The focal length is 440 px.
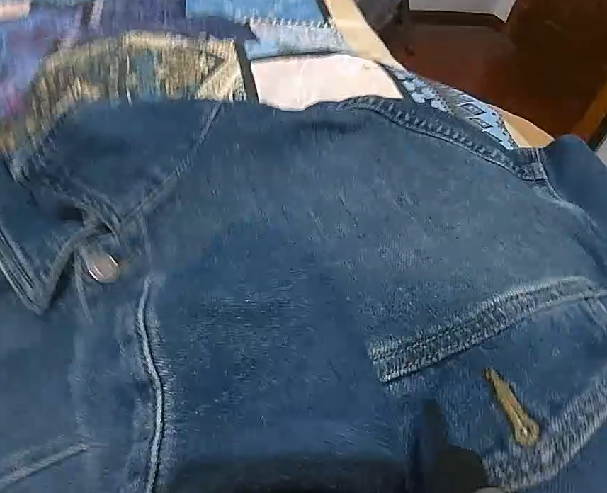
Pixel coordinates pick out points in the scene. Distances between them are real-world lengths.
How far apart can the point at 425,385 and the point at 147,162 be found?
0.179m

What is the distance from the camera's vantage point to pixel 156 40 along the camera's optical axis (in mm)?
312

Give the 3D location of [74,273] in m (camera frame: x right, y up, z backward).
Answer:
(-0.120, -0.010, -0.205)

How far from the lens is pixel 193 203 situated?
219 millimetres

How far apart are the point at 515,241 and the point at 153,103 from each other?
0.211 metres

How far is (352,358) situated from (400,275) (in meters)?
0.051

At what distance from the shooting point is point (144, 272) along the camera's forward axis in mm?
204

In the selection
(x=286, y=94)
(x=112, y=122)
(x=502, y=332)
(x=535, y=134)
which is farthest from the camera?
(x=535, y=134)

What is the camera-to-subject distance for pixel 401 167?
0.228 meters

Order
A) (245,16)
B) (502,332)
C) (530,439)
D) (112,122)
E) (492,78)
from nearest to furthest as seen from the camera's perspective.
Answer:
1. (530,439)
2. (502,332)
3. (112,122)
4. (245,16)
5. (492,78)

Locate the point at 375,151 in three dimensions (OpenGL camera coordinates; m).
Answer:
(0.037, 0.052, -0.231)

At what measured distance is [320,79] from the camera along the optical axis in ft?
0.897

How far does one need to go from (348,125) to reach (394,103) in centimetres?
3.6

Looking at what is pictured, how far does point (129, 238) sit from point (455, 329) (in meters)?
0.167

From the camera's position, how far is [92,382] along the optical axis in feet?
0.549

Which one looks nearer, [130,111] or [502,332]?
[502,332]

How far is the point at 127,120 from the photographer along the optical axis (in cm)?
22.3

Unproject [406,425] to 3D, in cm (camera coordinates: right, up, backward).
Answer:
(2.8, -5.0, -11.2)

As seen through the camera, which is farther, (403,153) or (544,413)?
(403,153)

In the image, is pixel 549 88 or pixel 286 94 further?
pixel 549 88

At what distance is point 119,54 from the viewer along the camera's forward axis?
0.295m

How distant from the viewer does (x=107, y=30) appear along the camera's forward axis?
17.47 inches

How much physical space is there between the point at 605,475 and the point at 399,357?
0.081m
